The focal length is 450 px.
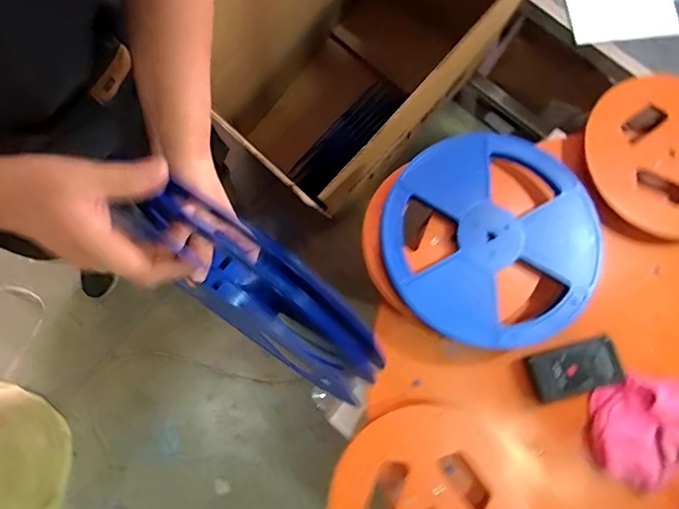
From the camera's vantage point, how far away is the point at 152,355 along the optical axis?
1122mm

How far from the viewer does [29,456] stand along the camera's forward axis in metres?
0.847

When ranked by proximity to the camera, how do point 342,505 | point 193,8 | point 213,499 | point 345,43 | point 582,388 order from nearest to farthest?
1. point 193,8
2. point 342,505
3. point 582,388
4. point 213,499
5. point 345,43

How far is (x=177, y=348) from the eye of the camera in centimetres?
113.2

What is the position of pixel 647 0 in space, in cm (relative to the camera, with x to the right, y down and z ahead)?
(60.8, -50.5, 94.6)

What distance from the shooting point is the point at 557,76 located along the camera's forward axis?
1.141 m

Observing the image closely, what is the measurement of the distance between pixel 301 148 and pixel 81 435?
1.066 m

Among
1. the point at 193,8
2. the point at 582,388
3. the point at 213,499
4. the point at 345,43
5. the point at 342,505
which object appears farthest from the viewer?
the point at 345,43

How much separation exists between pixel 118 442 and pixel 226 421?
0.270 m

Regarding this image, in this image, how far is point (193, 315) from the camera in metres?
1.160

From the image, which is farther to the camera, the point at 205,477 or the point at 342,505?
the point at 205,477

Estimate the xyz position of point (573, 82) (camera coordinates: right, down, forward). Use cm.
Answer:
(55.2, -41.0, 112.0)

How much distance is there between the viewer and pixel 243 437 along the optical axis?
3.584ft

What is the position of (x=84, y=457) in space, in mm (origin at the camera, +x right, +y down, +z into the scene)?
(-617, 492, 1043)

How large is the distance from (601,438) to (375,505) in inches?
13.23

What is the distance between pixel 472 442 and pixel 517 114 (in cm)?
88.2

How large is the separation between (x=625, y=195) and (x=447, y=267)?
31.8cm

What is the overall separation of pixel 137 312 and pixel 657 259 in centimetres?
110.4

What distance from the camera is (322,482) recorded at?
1.042m

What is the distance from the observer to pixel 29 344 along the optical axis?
1.083m

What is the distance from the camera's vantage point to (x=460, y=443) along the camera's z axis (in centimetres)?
65.9

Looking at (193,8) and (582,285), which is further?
(582,285)
